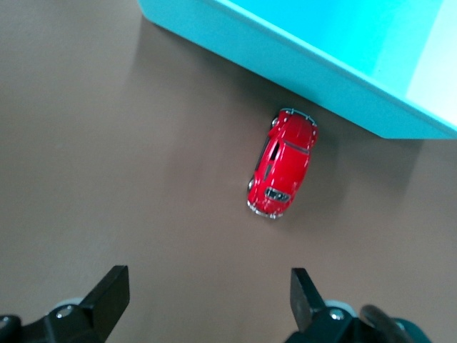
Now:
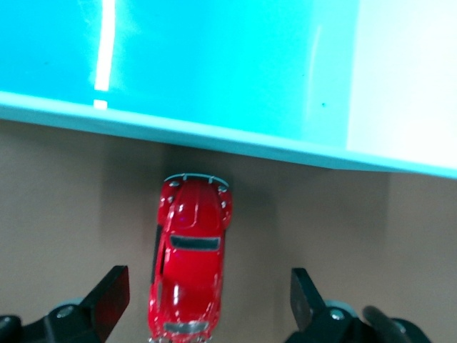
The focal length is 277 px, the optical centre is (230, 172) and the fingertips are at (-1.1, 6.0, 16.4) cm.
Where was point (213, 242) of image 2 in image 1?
[305, 151]
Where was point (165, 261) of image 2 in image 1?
[275, 151]
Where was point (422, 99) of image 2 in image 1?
out of view
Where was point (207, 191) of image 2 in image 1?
[306, 123]
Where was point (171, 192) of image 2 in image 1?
[286, 116]
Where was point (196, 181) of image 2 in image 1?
[300, 115]
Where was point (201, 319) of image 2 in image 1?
[288, 192]
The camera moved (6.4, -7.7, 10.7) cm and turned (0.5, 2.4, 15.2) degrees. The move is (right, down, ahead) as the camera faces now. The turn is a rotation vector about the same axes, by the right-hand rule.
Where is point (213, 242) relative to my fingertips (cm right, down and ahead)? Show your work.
Same point in image 1: (305, 151)
Lens distortion: small
Corrected for the turn = (305, 151) rotated by (-0.5, -2.4, -15.2) degrees = (285, 136)
Parallax in y = 136 − 242 = -106 px
Pixels from centre = 136 − 172 = -36 px
Depth = (focal length × move down − pixels from centre × move ahead) / parallax = (277 × (-7.7) − (-36) × 10.7) / (-106) = (-2132.9 − (-385.2)) / (-106) = -1747.7 / (-106) = 16.5 cm
Right of the camera = (x − centre x) × depth / focal length = (213 − 230) × 16.5 / 277 = -1.0 cm
Down from the camera = (y − centre y) × depth / focal length = (242 − 172) × 16.5 / 277 = 4.2 cm
Offset = (right, down, depth) − fingertips = (-1.0, 4.2, 16.5) − (-1.1, 6.0, 16.4) = (0.1, -1.8, 0.1) cm
Is that point where the fingertips would close? no
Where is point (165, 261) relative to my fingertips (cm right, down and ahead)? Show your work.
Same point in image 1: (275, 151)
Lens distortion: small
Corrected for the turn = (275, 151) rotated by (-0.5, -2.4, -15.2) degrees = (257, 144)
Parallax in y = 144 − 261 = -117 px
Pixels from centre = 144 − 172 = -28 px
Depth = (focal length × move down − pixels from centre × move ahead) / parallax = (277 × (-7.7) − (-28) × 10.7) / (-117) = (-2132.9 − (-299.6)) / (-117) = -1833.3 / (-117) = 15.7 cm
Right of the camera = (x − centre x) × depth / focal length = (165 − 230) × 15.7 / 277 = -3.7 cm
Down from the camera = (y − centre y) × depth / focal length = (261 − 172) × 15.7 / 277 = 5.0 cm
Offset = (right, down, depth) − fingertips = (-3.7, 5.0, 15.7) − (-1.1, 6.0, 16.4) = (-2.6, -1.0, -0.7) cm
Is that point where the fingertips would close? maybe
